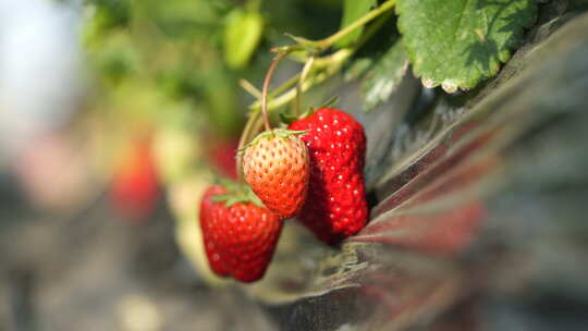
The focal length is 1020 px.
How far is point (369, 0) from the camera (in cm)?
35.0
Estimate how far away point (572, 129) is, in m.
0.232
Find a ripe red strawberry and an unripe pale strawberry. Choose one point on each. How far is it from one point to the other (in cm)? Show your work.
Ripe red strawberry: pixel (334, 174), depth ≈ 34.6 cm
Unripe pale strawberry: pixel (278, 171), depth ≈ 33.2 cm
Gap in the image plane ≈ 1.9 cm
Depth gap = 34.6 - 33.2 = 1.4 cm
Straight-line distance = √(gap in the image plane² + depth gap²) = √(1.9² + 1.4²) = 2.4 cm
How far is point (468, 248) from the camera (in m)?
0.233
